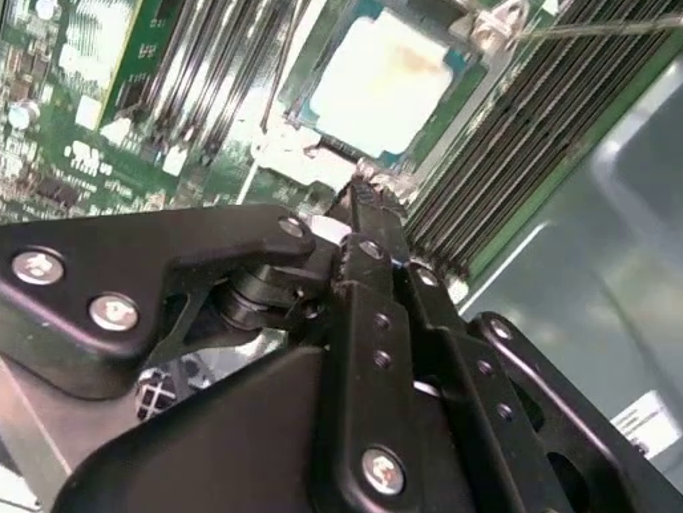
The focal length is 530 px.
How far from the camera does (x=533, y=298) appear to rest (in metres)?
0.22

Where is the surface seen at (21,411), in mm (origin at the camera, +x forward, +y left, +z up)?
(64, 40, -19)

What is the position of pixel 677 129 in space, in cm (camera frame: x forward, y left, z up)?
(19.0, -12.1, 4.6)

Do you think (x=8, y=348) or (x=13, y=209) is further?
(x=13, y=209)

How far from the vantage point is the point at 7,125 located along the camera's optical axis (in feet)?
0.70

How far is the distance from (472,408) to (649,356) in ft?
0.34

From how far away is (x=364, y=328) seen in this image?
0.09 meters

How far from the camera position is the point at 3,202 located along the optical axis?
0.766 feet

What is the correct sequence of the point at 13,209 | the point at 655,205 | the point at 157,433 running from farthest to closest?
the point at 13,209
the point at 655,205
the point at 157,433

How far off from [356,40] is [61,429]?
0.536ft

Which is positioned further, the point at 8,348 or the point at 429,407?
the point at 429,407

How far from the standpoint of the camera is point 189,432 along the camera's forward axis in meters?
0.06

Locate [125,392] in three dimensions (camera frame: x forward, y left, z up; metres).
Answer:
(0.071, 0.029, -0.018)

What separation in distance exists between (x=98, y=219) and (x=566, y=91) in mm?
184

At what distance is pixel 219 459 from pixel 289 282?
51 millimetres

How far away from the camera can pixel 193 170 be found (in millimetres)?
225

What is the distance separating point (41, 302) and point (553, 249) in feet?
0.65

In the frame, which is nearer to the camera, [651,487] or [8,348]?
[8,348]

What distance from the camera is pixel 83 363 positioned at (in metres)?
0.06

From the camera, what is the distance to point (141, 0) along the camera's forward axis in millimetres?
155

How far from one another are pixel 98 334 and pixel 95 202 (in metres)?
0.19

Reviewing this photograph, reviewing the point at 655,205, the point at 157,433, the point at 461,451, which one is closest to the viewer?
the point at 157,433

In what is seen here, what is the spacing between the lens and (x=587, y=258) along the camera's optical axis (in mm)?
200
